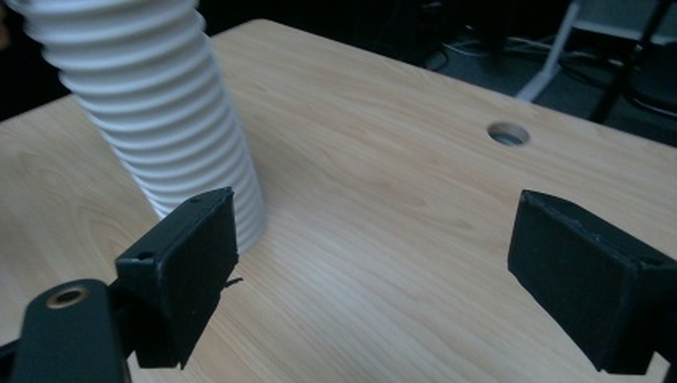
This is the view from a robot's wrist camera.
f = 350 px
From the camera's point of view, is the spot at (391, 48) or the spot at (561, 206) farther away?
The spot at (391, 48)

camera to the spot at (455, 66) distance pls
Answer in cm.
186.3 centimetres

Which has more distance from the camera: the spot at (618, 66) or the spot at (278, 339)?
The spot at (618, 66)

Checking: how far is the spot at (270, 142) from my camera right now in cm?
42.4 centimetres

